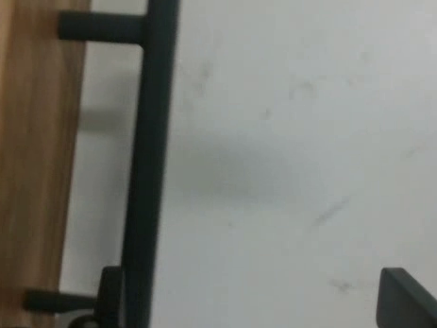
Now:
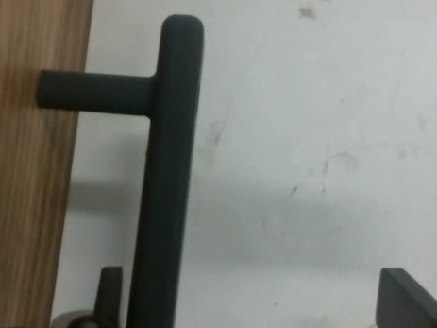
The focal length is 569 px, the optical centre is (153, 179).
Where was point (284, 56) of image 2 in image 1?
[260, 8]
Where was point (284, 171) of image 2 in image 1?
[260, 98]
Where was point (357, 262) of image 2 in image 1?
[315, 166]
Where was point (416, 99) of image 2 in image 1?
[362, 41]
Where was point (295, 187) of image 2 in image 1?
[269, 111]
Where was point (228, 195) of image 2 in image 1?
[216, 118]
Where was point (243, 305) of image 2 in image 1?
[227, 201]
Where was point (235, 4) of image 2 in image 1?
out of view
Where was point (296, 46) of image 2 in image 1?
[270, 0]
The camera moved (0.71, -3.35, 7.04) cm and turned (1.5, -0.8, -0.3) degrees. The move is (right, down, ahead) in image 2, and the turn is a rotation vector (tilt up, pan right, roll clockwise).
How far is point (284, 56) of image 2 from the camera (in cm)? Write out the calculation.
Match in image 1: (260, 8)
Lens distortion: small
Without the rotation = (260, 8) rotated by (-1.5, 0.8, 0.3) degrees = (268, 24)
Shift in y = 24 - 56 = -32 px
Pixels from centre = 24 - 179 = -155 px
Depth = (focal length * move down - pixels from centre * move ahead) / shift = (569 * (-3.35) - (-155) * 7.04) / (-32) = (-1906.15 - (-1091.2)) / (-32) = -814.95 / (-32) = 25.5 cm
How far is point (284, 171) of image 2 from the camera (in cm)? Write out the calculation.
Match in image 1: (260, 98)
Lens distortion: small
Without the rotation = (260, 98) rotated by (-1.5, 0.8, 0.3) degrees = (268, 114)
Shift in y = 114 - 171 = -57 px
Pixels from centre = 114 - 179 = -65 px
Depth = (focal length * move down - pixels from centre * move ahead) / shift = (569 * (-3.35) - (-65) * 7.04) / (-57) = (-1906.15 - (-457.6)) / (-57) = -1448.55 / (-57) = 25.4 cm
